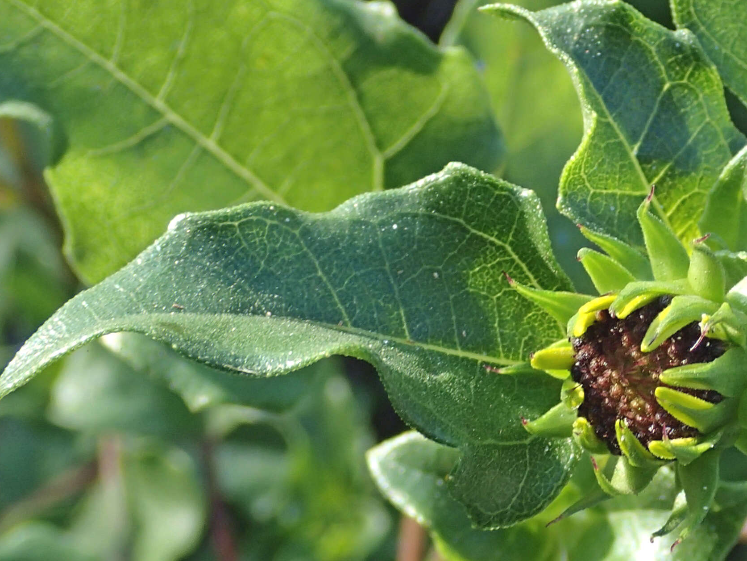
width across the dark brown flower disc at (635,374) = 0.013 meters
nearest pick (the green leaf at (167,61), the dark brown flower disc at (635,374)) = the dark brown flower disc
the green leaf at (167,61) distance from the immature flower head at (672,362) = 0.066 meters
